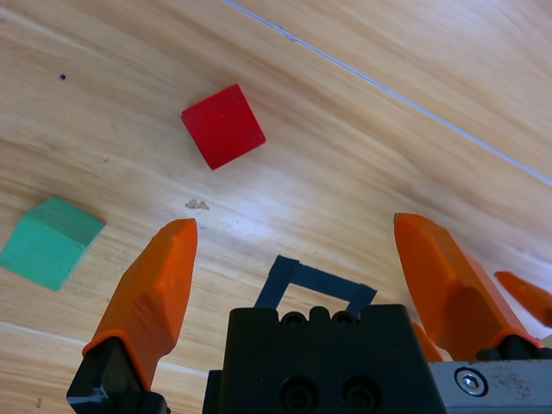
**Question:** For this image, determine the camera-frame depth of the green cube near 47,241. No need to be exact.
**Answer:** 8in

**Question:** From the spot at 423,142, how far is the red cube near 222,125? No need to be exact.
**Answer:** 7in

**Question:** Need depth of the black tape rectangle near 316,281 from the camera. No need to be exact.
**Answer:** 12in

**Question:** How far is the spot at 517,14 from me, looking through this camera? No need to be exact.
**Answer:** 10in

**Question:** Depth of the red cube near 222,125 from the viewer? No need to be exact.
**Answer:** 8in

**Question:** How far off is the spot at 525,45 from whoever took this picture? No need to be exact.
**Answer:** 10in

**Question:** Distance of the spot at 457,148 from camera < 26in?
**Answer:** Yes

